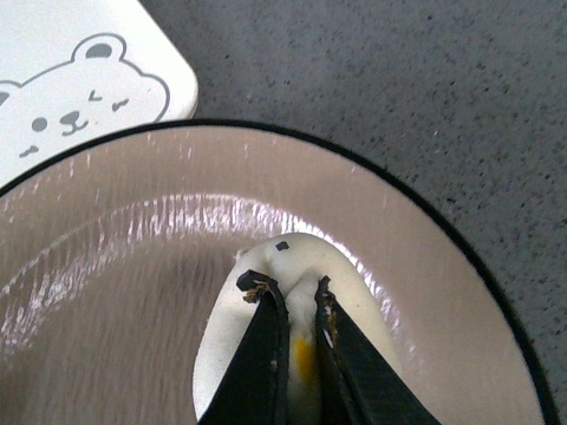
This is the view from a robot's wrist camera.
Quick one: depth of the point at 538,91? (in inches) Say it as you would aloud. Ten inches.
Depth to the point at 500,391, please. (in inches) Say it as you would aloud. Five inches.
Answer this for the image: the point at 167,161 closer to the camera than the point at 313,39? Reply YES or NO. YES.
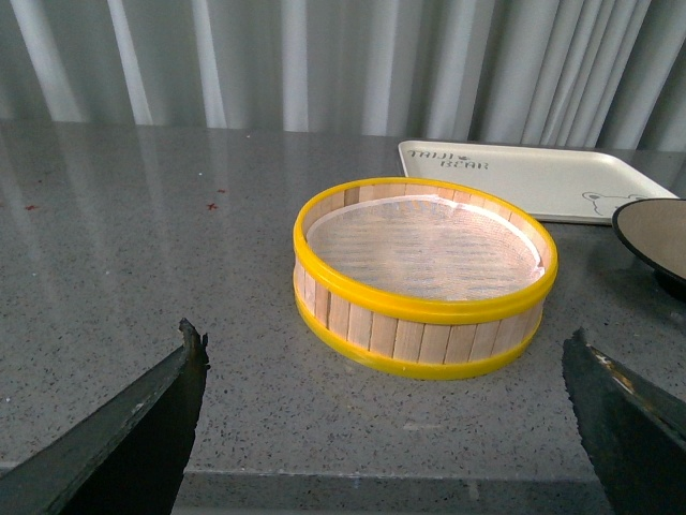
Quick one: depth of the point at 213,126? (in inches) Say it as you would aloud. Thirty-two inches.
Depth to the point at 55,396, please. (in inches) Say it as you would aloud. Eleven inches.
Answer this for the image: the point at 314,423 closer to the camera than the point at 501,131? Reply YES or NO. YES.
